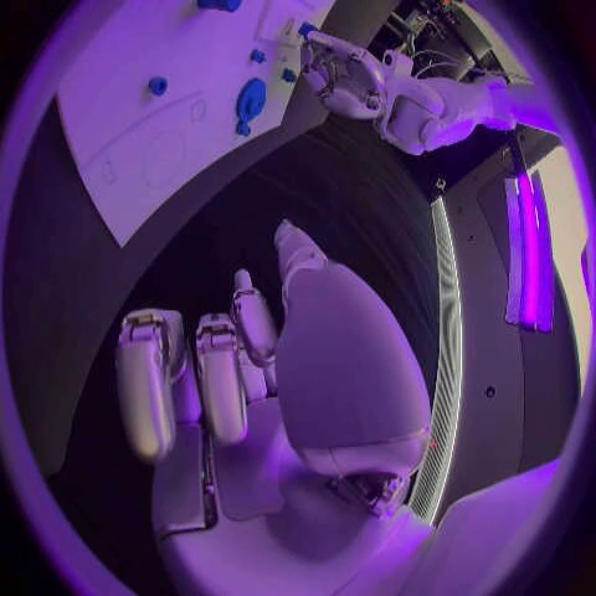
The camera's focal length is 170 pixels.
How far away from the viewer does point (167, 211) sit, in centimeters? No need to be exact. 21 cm
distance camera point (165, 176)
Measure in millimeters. 159 mm
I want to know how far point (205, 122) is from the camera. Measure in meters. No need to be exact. 0.16 m
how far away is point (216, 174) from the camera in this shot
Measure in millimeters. 269 mm
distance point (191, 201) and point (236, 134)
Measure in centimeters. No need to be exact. 13 cm
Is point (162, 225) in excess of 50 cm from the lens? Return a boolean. False
